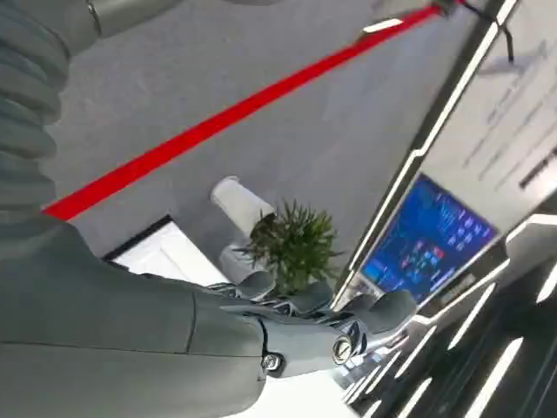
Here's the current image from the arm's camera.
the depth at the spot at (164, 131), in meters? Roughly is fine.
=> 2.11m.
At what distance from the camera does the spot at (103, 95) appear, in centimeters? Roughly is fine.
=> 170cm.
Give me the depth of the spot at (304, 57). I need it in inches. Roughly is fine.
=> 102in.
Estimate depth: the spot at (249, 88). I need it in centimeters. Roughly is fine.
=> 240cm.
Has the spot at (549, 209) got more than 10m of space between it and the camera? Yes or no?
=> No.
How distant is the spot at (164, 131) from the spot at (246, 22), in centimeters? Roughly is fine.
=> 73cm.
